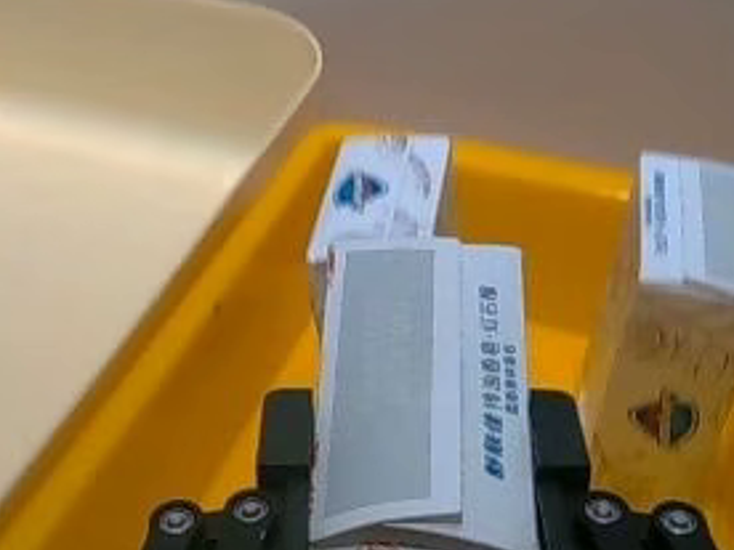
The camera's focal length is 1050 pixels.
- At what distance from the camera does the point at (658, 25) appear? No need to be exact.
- I'd say 396 mm.
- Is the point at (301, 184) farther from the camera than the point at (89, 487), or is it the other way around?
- The farther one is the point at (301, 184).
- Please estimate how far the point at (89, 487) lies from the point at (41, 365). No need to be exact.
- About 140 mm apart.
